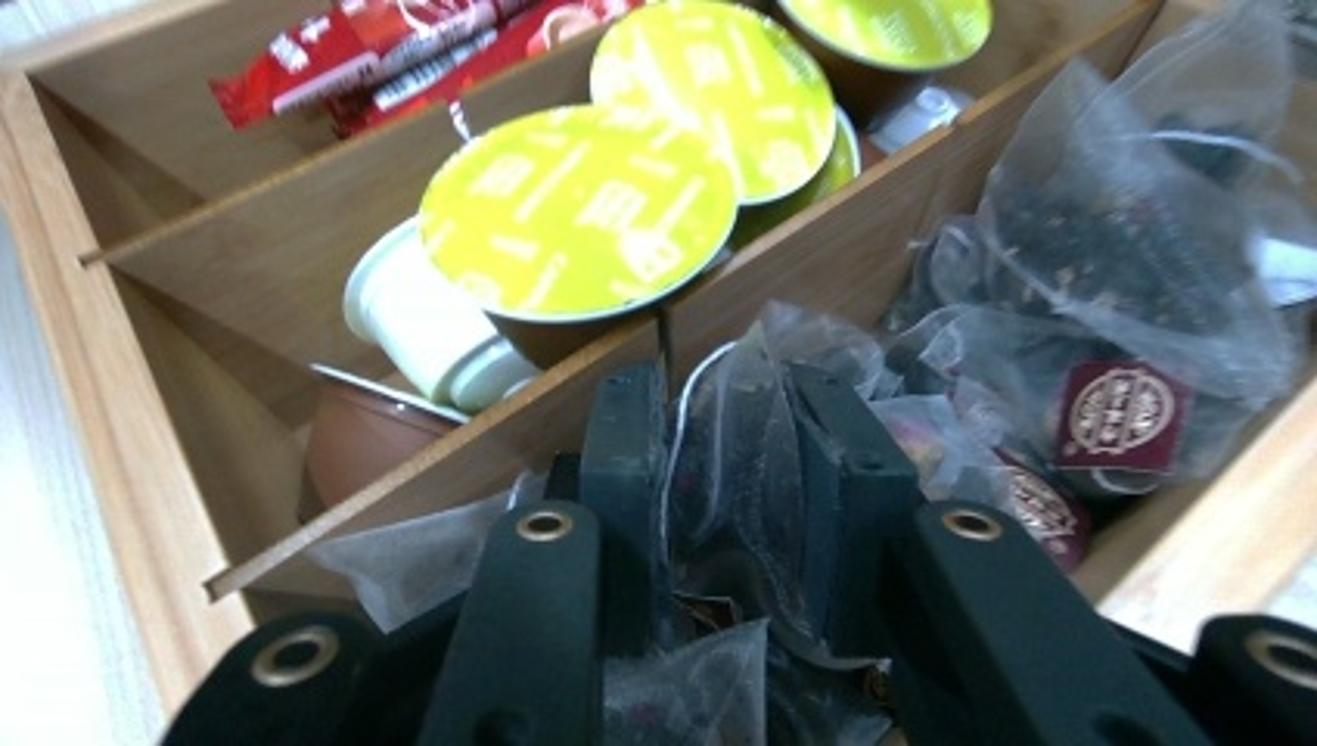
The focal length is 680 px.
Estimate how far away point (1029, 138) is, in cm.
12.1
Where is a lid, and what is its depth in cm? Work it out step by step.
Location: (579, 209)
Endpoints: (426, 243), (731, 182)
Apparent size = √((731 − 426)² + (243 − 182)²) = 311 px
True size ≈ 5.0 cm
Depth = focal length × true size / apparent size = 680 × 5.0 / 311 = 10.9 cm
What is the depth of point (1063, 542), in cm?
11.1
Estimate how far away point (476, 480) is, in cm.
9.9
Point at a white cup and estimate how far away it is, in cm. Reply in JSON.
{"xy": [408, 312], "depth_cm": 13.6}
